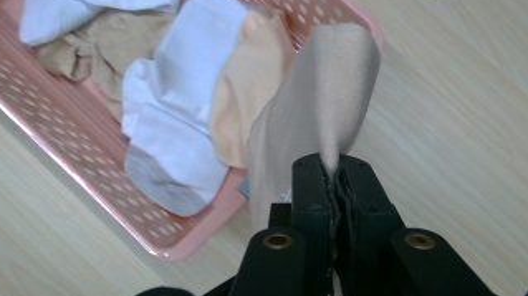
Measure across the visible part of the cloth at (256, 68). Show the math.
True span ≈ 13.0 cm
Opposite edges: (218, 156), (281, 12)
Span in the image = √((281 − 218)² + (156 − 12)²) = 157 px
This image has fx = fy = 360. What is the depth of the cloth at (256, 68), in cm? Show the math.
Depth = focal length × true span ÷ span in the image = 360 × 13.0 ÷ 157 = 29.8 cm
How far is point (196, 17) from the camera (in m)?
0.306
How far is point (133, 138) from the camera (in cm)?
29.2
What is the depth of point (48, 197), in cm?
30.5
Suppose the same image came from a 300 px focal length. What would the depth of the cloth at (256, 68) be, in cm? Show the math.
Depth = focal length × true span ÷ span in the image = 300 × 13.0 ÷ 157 = 24.8 cm
